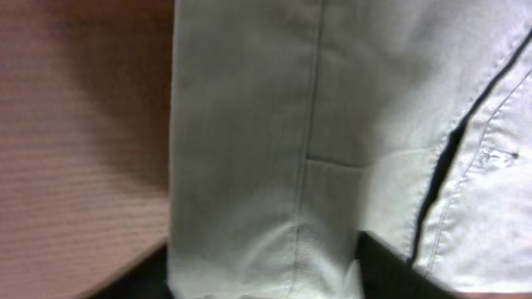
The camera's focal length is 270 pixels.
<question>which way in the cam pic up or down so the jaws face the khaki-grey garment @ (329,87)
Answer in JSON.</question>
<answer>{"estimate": "up"}</answer>
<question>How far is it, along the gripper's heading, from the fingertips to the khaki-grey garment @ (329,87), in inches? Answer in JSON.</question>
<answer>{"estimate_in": 0.4}</answer>
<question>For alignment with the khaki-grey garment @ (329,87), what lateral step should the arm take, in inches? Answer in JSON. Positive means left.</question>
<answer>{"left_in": -0.8}</answer>
